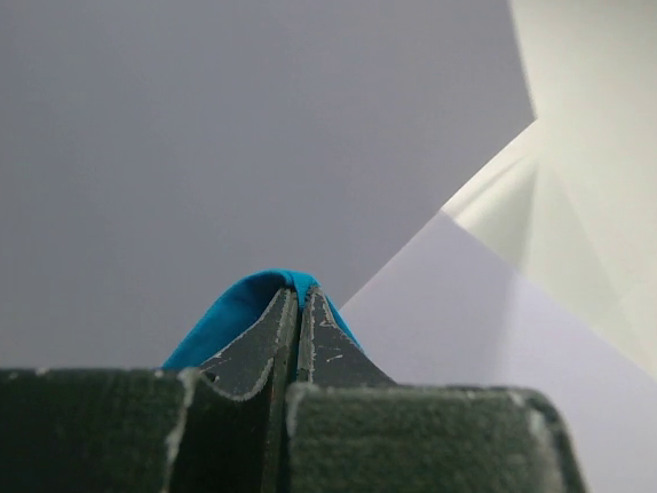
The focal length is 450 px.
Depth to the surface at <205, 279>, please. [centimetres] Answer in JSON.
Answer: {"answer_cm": 88.6}
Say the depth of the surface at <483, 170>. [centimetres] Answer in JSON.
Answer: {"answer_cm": 115.3}
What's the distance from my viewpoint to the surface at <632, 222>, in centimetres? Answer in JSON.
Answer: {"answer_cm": 96.4}
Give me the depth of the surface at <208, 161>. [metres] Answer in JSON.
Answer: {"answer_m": 0.751}
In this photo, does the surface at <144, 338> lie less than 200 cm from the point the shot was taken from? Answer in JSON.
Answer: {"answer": true}
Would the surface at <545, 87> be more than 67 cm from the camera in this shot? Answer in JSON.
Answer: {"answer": true}
